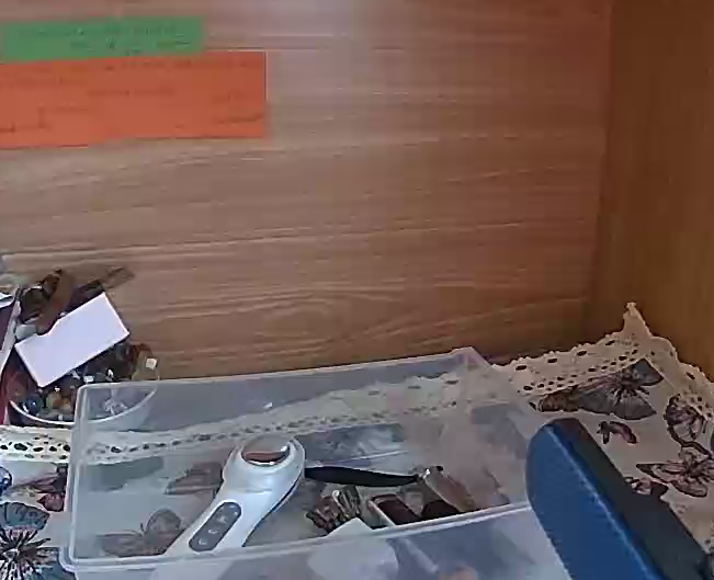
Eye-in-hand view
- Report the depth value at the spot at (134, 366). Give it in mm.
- about 458 mm
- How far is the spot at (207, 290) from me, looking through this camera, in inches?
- about 20 in
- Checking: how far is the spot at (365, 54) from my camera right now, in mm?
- about 491 mm
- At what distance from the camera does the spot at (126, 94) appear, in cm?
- about 44 cm
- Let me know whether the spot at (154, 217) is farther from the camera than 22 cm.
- yep
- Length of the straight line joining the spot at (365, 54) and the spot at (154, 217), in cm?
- about 20 cm
